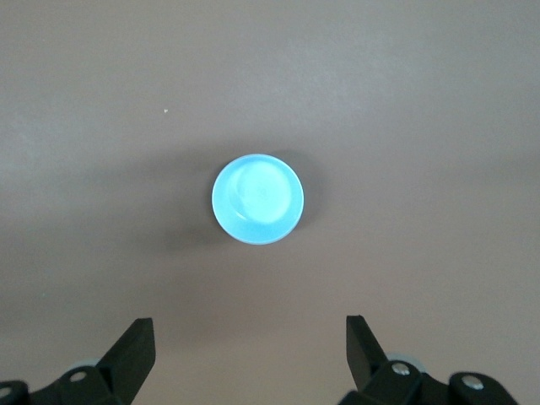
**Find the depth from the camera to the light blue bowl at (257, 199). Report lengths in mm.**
Approx. 471 mm.

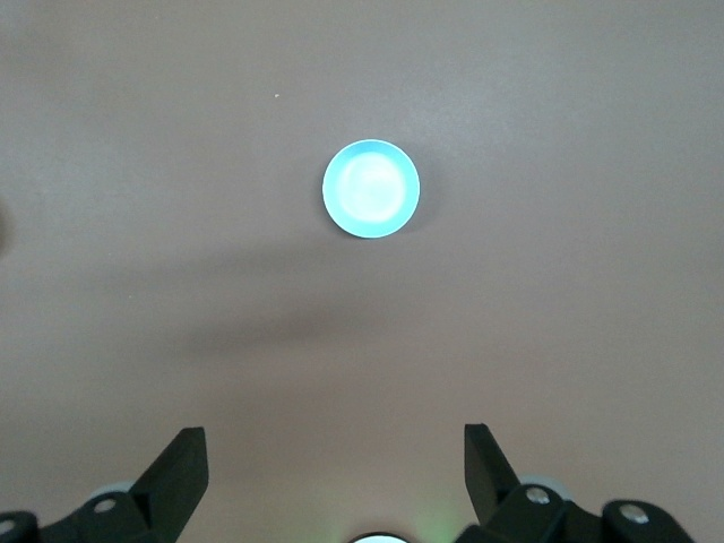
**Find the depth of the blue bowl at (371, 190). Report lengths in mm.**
Approx. 580 mm.

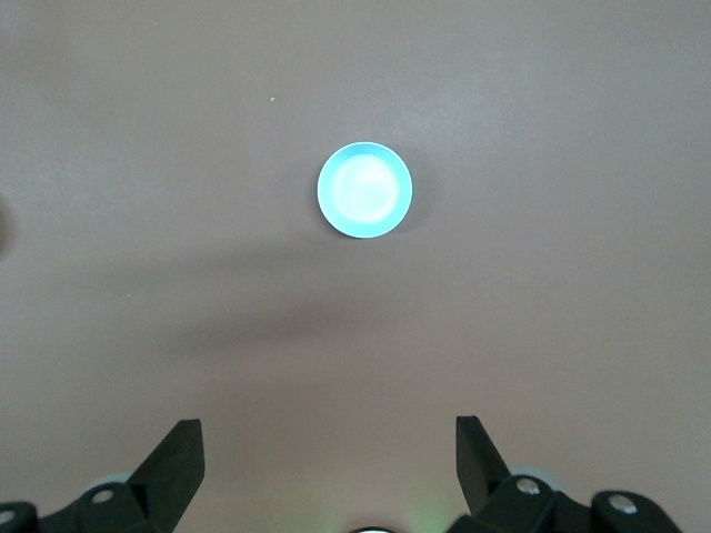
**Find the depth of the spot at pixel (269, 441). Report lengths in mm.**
Approx. 663 mm.

